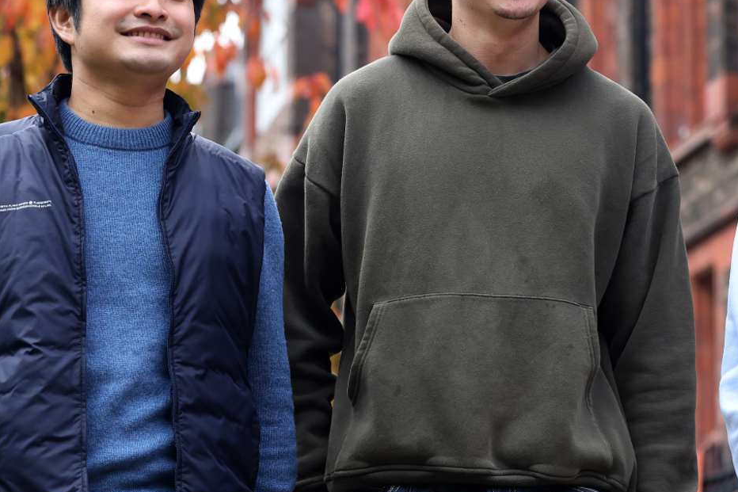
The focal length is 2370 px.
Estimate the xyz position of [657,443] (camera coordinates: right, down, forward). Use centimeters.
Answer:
(57, 39, 465)

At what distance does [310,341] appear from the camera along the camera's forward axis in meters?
4.84

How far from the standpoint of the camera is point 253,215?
179 inches

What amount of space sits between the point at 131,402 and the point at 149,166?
510 mm

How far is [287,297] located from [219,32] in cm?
671

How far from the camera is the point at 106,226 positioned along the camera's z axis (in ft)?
14.4

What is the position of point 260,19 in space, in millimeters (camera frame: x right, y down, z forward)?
(-542, -1126, 11773)

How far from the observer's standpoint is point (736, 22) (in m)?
22.6

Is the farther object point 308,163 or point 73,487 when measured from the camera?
point 308,163

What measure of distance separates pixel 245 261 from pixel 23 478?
63 cm

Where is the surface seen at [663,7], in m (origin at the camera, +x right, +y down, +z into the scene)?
(3.07, -2.49, 24.71)

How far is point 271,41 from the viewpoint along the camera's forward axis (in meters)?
50.6

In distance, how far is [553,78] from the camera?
4733mm

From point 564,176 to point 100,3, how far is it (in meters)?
0.97

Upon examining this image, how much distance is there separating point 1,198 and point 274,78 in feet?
22.7

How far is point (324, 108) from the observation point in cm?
486

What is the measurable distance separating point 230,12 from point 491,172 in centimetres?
703

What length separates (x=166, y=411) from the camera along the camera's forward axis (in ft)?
14.0

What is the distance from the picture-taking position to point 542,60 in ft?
16.1
